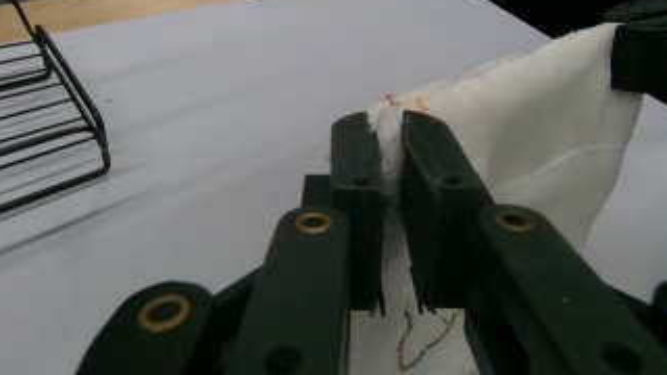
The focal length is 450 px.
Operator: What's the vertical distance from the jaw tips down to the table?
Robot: about 148 millimeters
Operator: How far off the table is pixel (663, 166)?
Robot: about 0 millimeters
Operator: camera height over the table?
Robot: about 225 millimeters
